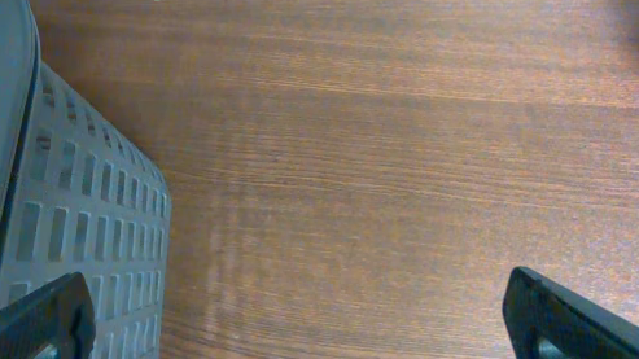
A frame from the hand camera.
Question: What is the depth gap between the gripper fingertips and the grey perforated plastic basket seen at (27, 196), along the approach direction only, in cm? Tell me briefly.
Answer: Still 9.1 centimeters.

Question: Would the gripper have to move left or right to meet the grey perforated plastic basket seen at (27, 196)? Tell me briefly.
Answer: My answer: left.

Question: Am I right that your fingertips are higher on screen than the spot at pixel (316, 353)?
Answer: Yes.

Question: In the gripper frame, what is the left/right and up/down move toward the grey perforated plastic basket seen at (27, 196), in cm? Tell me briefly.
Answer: Go 12.5 centimeters to the left and 3.4 centimeters down.

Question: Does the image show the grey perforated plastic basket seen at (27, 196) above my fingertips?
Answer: Yes.

